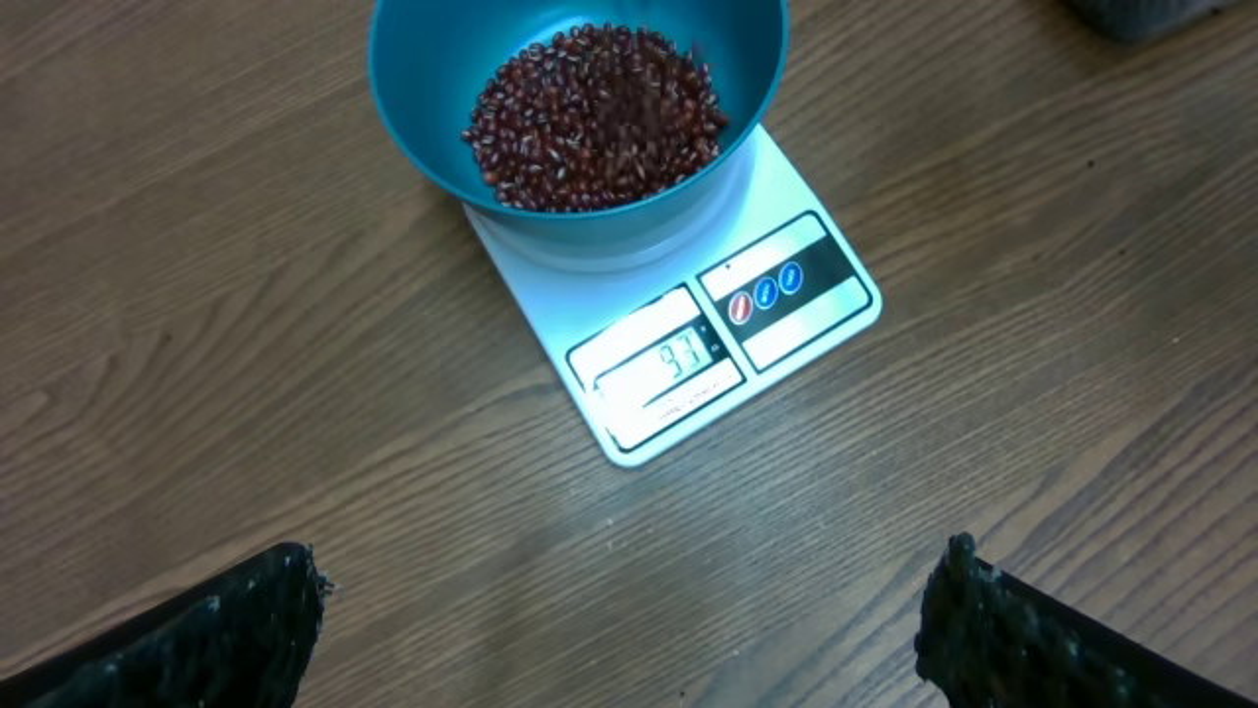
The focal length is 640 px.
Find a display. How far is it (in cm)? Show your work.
Location: (675, 360)
Opposite edges: (607, 399), (702, 343)
Apparent size = √((702 - 607)² + (399 - 343)²) = 110 px
Real size ≈ 5.2 cm
Depth = focal length × real size / apparent size = 640 × 5.2 / 110 = 30.3 cm
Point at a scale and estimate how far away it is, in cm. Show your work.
Location: (683, 321)
Opposite edges: (543, 344), (809, 188)
Apparent size = √((809 - 543)² + (344 - 188)²) = 308 px
Real size ≈ 15.2 cm
Depth = focal length × real size / apparent size = 640 × 15.2 / 308 = 31.6 cm
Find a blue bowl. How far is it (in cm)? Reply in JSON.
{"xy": [443, 42], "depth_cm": 29.1}
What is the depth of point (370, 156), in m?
0.365
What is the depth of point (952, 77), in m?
0.352
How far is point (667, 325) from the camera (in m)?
0.305
